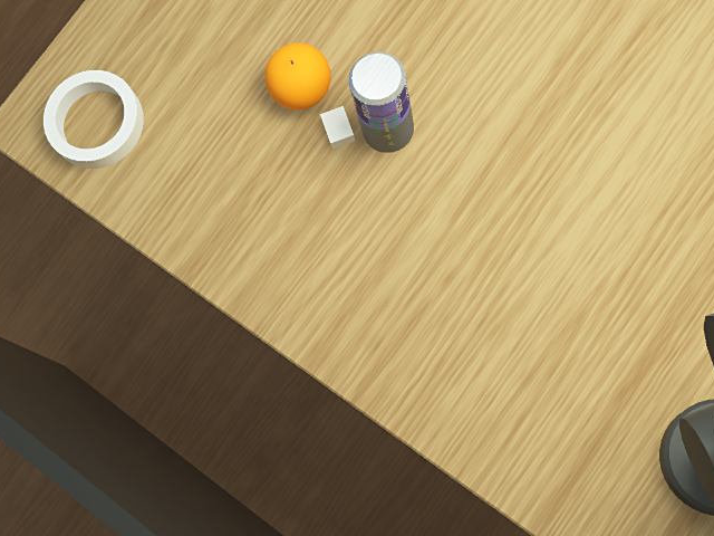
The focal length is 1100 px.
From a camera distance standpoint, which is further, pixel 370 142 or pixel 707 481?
pixel 370 142

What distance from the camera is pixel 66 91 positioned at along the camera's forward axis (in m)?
1.167

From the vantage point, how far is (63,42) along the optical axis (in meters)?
1.209

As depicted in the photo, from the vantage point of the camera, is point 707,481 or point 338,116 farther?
point 338,116

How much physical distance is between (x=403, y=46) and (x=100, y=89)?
32.9cm

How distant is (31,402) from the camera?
117.1 cm

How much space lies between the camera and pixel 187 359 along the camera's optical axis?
1742 millimetres

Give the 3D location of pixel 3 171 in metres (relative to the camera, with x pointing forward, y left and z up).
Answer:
(1.859, 0.601, 0.164)

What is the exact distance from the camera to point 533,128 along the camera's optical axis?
3.687 ft

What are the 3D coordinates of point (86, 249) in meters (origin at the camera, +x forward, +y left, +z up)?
(1.807, 0.446, 0.030)

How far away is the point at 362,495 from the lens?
166.0 centimetres

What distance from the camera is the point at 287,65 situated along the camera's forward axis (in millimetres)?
1103

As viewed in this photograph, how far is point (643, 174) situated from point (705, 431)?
32.0 cm

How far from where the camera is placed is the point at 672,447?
3.276 feet

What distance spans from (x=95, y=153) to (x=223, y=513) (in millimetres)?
524

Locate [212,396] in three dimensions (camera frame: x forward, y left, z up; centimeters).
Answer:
(172.2, 22.6, -20.2)

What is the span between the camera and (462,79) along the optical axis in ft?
3.758

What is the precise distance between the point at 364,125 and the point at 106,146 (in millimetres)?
277

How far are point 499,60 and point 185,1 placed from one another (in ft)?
1.142

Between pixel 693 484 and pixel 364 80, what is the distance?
0.465 meters
